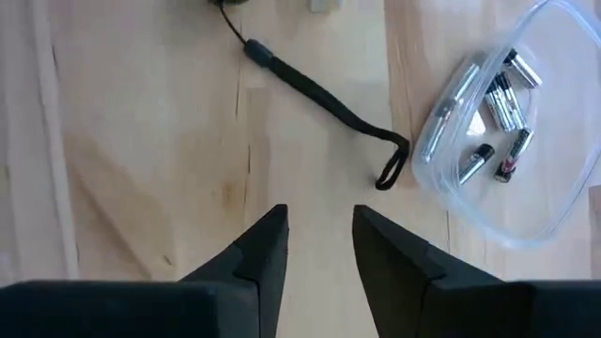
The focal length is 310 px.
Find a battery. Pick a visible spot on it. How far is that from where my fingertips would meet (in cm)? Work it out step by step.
Where the fingertips would meet: pixel (330, 222), depth ≈ 10.9 cm
Battery: pixel (505, 169), depth ≈ 21.5 cm
Forward = object depth - fingertip depth = 21.5 - 10.9 = 10.6 cm
Right of the fingertips ≈ 13.5 cm
Down from the fingertips ≈ -1.9 cm
Total distance = √(forward² + right² + down²) = √(10.6² + 13.5² + (-1.9)²) = 17.3 cm
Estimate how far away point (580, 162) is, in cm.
24.5
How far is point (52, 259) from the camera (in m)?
0.146
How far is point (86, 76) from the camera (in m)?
0.151
